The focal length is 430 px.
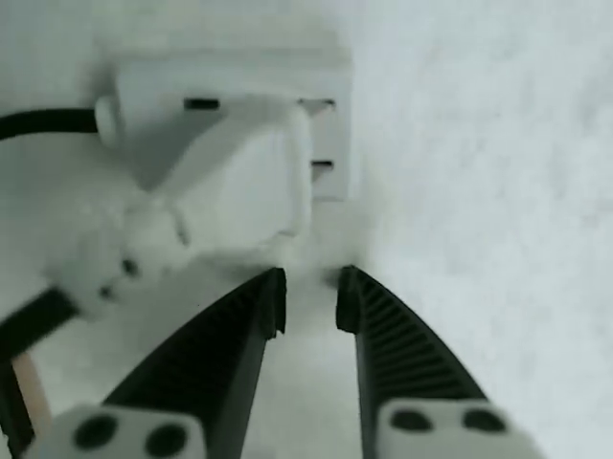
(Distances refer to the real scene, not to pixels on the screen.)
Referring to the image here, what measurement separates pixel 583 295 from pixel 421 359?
2.96 inches

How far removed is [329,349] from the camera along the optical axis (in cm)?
14.9

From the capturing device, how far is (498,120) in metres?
0.116

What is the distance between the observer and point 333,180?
11.7 cm

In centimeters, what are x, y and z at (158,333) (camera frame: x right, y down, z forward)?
(-5.3, 3.5, 14.6)

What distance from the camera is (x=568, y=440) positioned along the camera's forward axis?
0.534 ft

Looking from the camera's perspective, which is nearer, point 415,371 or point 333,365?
point 415,371

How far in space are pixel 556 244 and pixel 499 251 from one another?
1.7 centimetres

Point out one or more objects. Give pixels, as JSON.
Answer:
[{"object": "outlet socket", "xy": [326, 96]}]

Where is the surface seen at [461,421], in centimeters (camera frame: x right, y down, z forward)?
(2.6, 3.4, 7.7)

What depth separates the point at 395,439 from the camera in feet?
0.238

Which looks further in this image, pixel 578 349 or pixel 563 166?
pixel 578 349

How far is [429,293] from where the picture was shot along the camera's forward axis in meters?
0.139

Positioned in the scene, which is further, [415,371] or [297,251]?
[297,251]

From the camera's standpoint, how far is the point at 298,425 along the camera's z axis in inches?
6.44

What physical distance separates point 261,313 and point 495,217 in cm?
7.3

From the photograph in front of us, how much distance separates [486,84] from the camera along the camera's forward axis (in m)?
0.113

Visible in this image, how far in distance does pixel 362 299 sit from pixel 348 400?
0.201 feet
